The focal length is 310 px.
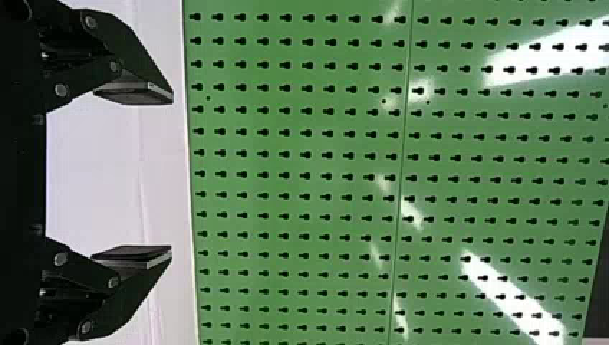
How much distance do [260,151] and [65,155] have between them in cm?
40.5

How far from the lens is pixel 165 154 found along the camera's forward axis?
612mm

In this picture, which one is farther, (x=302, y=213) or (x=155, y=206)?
(x=302, y=213)

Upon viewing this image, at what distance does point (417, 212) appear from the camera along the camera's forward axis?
71.2 centimetres

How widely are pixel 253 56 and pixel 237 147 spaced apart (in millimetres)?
203

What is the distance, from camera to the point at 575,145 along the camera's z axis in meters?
0.653

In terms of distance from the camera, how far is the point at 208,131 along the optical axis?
715 mm

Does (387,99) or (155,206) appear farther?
(387,99)

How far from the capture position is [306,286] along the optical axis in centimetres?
74.4

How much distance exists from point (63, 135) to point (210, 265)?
49.5 centimetres

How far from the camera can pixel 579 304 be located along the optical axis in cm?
70.5

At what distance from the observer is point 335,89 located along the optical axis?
690 millimetres

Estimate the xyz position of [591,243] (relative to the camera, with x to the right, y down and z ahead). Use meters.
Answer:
(0.642, 0.154, 0.691)

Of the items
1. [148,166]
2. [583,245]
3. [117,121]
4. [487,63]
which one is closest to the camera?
[117,121]

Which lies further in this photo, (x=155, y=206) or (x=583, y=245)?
(x=583, y=245)

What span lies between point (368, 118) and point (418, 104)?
0.110 metres

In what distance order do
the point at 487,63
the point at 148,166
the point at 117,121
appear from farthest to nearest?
the point at 487,63
the point at 148,166
the point at 117,121

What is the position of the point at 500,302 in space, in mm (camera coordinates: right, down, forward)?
(451, 295, 711)

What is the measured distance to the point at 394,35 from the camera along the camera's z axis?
61.9 centimetres

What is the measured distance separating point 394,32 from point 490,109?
261 millimetres

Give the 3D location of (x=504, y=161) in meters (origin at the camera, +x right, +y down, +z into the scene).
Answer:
(0.434, -0.030, 0.671)

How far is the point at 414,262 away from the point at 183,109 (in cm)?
63.4

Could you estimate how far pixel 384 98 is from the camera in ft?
2.218
